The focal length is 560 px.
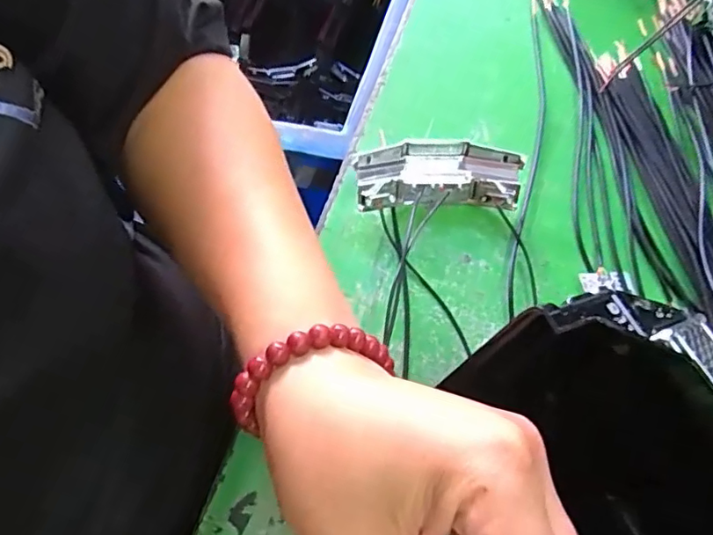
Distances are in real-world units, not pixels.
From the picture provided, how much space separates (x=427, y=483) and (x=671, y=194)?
28.3 cm

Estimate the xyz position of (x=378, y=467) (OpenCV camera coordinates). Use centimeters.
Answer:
(0.6, 5.4, 15.1)

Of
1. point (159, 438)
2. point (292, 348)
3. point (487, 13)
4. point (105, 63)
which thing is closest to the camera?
point (292, 348)

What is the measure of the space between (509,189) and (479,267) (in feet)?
0.169

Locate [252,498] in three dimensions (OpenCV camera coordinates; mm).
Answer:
(-48, 108, 263)

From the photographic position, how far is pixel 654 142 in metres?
0.362

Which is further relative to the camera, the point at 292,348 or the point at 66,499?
the point at 66,499

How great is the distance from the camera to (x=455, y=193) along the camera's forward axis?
0.338m

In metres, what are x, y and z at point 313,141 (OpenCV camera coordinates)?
(-0.030, -0.089, 0.393)

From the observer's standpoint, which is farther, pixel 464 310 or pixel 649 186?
pixel 649 186

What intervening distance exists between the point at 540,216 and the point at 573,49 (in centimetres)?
15.4

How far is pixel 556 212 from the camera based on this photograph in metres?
0.337

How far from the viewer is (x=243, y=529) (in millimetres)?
257

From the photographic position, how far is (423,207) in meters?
0.335

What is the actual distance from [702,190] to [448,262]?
0.174 meters

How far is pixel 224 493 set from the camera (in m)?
0.264

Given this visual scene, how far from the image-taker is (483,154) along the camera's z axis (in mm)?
335

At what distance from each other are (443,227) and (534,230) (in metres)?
0.055

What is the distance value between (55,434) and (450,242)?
0.762 feet

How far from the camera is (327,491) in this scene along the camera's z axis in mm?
156

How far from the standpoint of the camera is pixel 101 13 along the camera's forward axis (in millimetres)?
211

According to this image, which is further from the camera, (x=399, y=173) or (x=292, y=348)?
(x=399, y=173)

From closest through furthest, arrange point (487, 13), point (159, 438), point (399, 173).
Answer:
1. point (159, 438)
2. point (399, 173)
3. point (487, 13)
